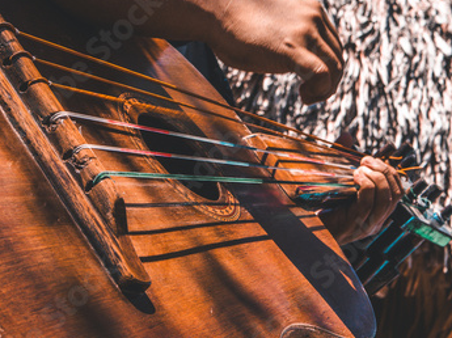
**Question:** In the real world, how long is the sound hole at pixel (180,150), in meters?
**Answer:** 0.099 m.

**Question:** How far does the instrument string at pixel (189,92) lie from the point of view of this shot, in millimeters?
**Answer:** 578 mm.

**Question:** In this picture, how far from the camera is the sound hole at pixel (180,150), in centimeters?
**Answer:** 58.1 cm.

